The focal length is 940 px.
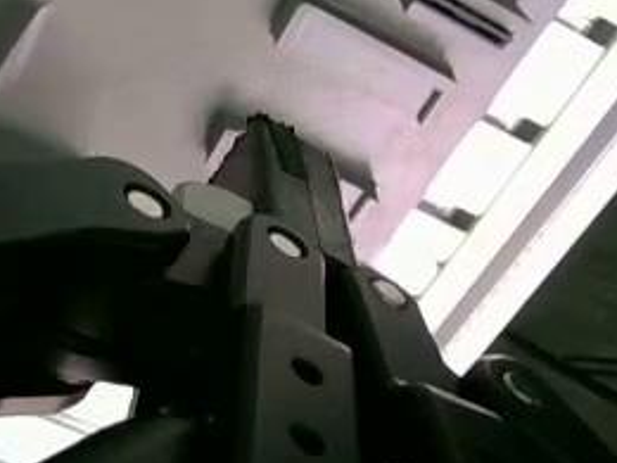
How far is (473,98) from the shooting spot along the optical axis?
1.037ft

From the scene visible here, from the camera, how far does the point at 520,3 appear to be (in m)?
0.300

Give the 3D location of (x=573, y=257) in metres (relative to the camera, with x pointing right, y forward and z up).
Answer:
(0.362, 1.345, -0.036)

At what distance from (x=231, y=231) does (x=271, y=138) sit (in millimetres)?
39

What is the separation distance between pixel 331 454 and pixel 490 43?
0.214 m

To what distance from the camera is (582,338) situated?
4.653 ft

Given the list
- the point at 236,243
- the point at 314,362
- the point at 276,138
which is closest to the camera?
the point at 314,362

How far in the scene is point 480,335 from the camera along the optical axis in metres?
0.375

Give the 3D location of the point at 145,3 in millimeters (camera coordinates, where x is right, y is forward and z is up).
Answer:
(-51, 292, 71)

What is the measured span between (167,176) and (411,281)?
10.2 cm

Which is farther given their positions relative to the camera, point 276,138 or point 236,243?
point 276,138

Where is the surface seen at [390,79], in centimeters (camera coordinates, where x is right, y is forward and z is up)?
(2.5, 30.1, 4.8)

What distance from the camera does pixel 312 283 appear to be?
4.73 inches

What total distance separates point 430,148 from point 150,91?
0.096 metres

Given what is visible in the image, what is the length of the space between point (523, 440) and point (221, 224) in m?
0.050

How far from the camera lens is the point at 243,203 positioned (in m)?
0.144

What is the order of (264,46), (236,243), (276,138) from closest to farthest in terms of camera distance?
(236,243) < (276,138) < (264,46)

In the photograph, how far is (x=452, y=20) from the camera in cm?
27.7

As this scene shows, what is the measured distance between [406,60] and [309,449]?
0.726ft

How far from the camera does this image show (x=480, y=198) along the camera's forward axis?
34.4 centimetres

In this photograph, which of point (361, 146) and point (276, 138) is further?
point (361, 146)

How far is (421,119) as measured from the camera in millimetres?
308

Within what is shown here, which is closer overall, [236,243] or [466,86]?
[236,243]
